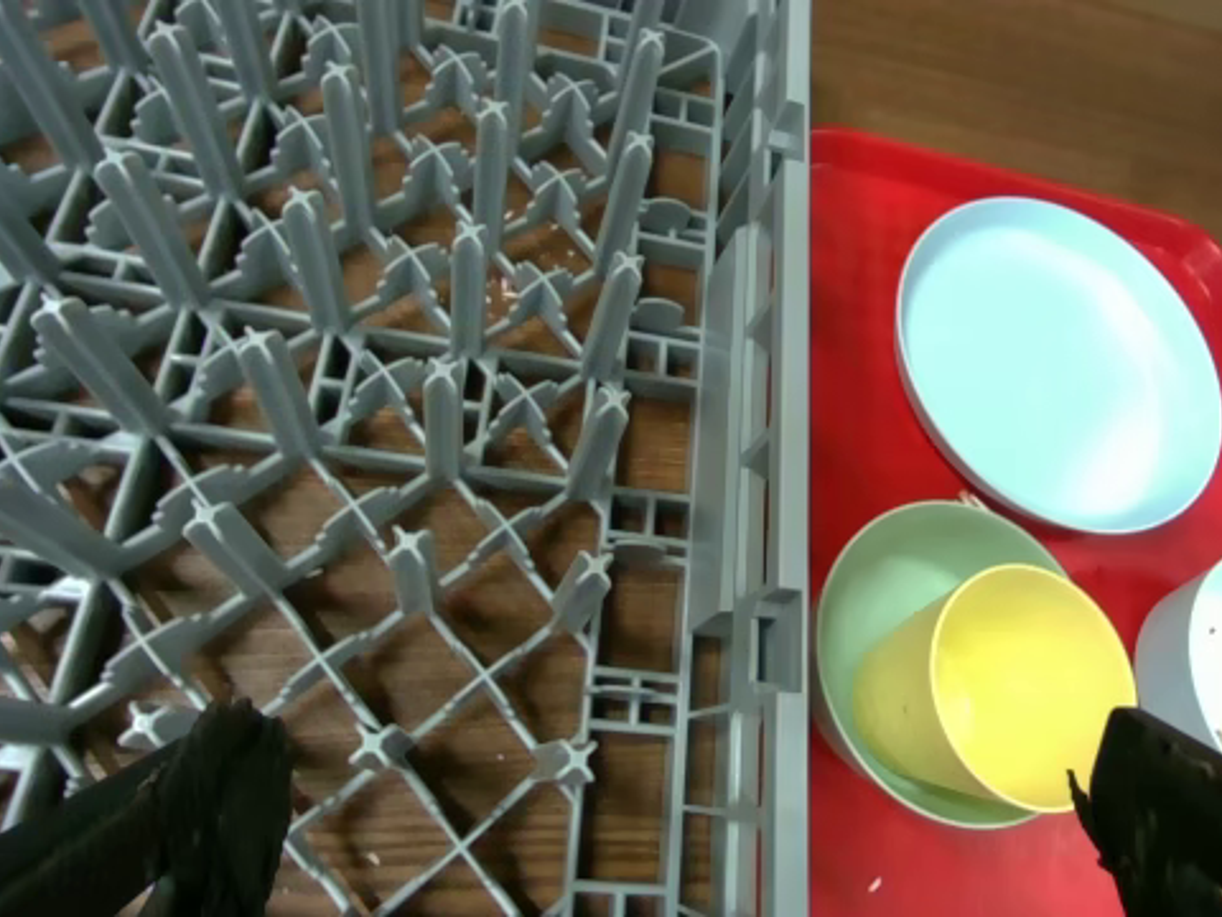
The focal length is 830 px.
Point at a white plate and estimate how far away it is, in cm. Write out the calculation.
Location: (1055, 355)
Edges: (923, 234), (1189, 501)
Apparent size = √((1189 − 923)² + (501 − 234)²) = 377 px
Real size ≈ 18.2 cm
Depth = focal length × real size ÷ apparent size = 830 × 18.2 ÷ 377 = 40.1 cm
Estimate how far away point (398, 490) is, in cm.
30.4
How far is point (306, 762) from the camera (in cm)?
27.8
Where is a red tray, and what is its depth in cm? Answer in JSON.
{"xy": [1022, 869], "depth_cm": 32.9}
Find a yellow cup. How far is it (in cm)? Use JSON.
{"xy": [991, 686], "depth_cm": 31.8}
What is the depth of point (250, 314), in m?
0.320
